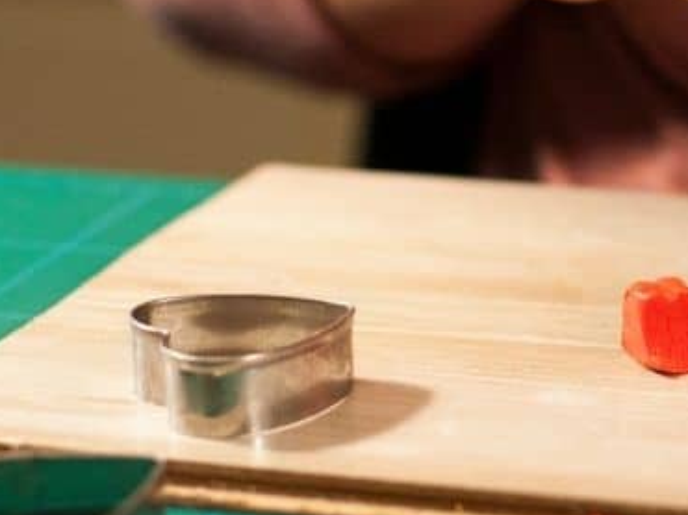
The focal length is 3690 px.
the small piece of red clay camera depth	28.3 inches
camera depth of the heart shaped cookie cutter at 242,360	26.9 inches
the heart shaped cookie cutter at 242,360 major axis length	1.6 inches
